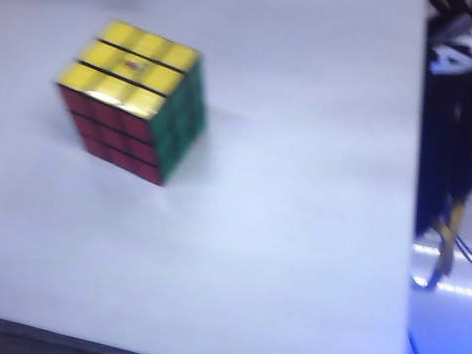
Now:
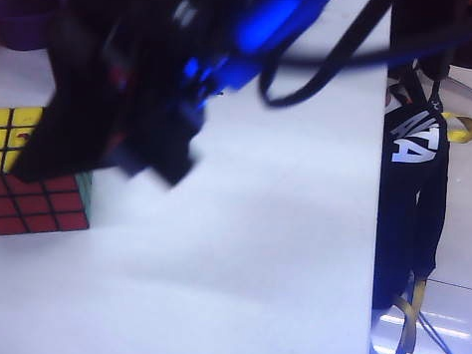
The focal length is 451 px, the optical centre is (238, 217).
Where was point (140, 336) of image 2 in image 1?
[175, 236]
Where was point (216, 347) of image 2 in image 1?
[253, 245]
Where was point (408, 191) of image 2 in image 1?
[448, 106]
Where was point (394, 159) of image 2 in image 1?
[434, 71]
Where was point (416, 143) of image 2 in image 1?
[458, 50]
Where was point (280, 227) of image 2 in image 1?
[316, 125]
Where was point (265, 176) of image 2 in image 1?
[297, 71]
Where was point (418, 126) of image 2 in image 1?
[460, 31]
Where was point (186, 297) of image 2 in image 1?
[219, 198]
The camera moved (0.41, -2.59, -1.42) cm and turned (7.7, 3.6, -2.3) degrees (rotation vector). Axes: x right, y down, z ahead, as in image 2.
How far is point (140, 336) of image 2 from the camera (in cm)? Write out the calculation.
Same point in image 1: (175, 236)
Lens distortion: small
Without the rotation = (175, 236) rotated by (-7.7, -3.6, 2.3) degrees = (143, 295)
Disparity in y = 295 - 336 = -41 px
Pixels from centre = 295 - 217 = 78 px
Depth = (focal length · move down - pixels from centre · move ahead) / disparity = (451 · (-2.59) - 78 · (-1.42)) / (-41) = (-1168.09 - (-110.76)) / (-41) = -1057.33 / (-41) = 25.8 cm
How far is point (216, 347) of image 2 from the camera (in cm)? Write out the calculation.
Same point in image 1: (253, 245)
Lens distortion: small
Without the rotation = (253, 245) rotated by (-7.7, -3.6, 2.3) degrees = (222, 307)
Disparity in y = 307 - 347 = -40 px
Pixels from centre = 307 - 217 = 90 px
Depth = (focal length · move down - pixels from centre · move ahead) / disparity = (451 · (-2.59) - 90 · (-1.42)) / (-40) = (-1168.09 - (-127.8)) / (-40) = -1040.29 / (-40) = 26.0 cm
